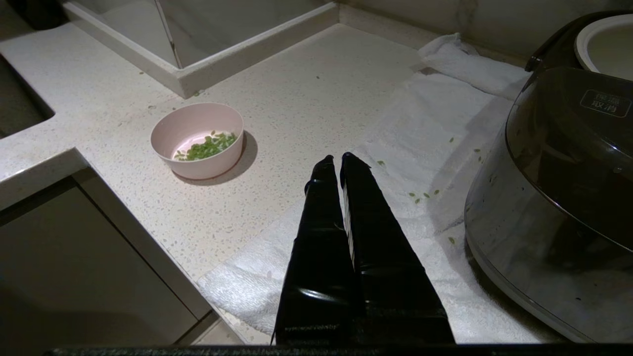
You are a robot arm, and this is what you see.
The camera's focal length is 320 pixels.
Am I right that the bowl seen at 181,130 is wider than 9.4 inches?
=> No.
